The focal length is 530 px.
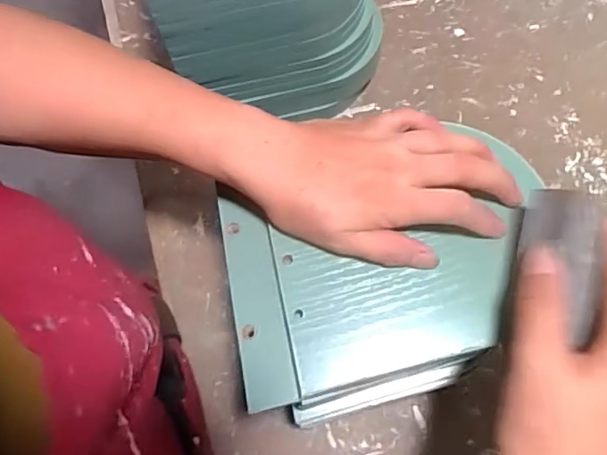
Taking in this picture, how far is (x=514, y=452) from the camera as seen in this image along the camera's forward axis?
9.59 inches

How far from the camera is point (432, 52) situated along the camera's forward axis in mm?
545

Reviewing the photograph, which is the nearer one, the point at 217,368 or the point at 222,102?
the point at 222,102

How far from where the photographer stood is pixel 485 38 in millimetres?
545

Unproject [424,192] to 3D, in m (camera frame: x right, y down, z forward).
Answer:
(0.070, -0.022, 0.297)

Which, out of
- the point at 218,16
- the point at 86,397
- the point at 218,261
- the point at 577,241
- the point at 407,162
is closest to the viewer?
the point at 86,397

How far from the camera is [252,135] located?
29.6 cm

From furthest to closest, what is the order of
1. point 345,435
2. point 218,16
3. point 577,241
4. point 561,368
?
point 345,435 → point 218,16 → point 577,241 → point 561,368

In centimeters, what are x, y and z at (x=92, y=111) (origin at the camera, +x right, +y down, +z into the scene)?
(-12.2, -6.9, 30.6)

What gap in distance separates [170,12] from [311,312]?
0.222m

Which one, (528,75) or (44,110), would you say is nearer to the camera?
(44,110)

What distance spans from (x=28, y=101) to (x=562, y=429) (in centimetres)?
31.9

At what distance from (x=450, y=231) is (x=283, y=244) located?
0.099 metres

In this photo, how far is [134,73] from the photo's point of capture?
30.8 centimetres

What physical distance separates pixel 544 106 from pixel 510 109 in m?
0.035

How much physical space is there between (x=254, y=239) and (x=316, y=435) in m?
0.174

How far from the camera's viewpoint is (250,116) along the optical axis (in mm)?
304

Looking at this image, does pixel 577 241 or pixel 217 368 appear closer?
pixel 577 241

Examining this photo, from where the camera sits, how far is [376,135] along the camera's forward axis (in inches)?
12.37

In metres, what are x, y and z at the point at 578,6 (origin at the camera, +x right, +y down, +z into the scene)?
(0.316, -0.253, 0.550)

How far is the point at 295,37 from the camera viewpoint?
39.8cm

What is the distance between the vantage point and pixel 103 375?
0.219 meters

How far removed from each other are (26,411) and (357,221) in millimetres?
168
